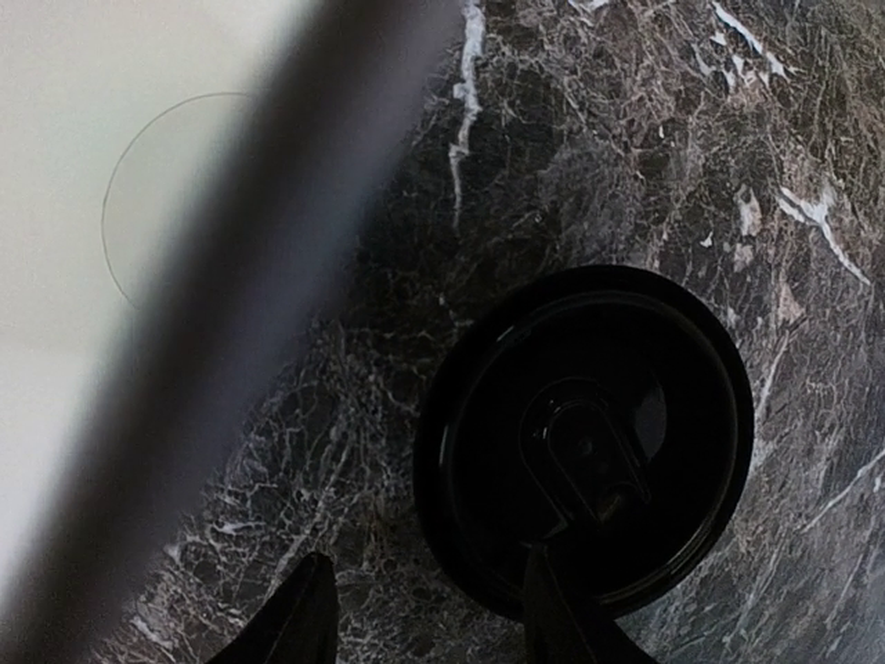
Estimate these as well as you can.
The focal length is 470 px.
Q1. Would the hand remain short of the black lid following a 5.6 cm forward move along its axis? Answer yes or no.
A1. no

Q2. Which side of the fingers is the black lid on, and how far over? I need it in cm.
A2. 4.1 cm right

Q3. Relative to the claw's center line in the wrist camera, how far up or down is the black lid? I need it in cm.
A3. 1.7 cm up

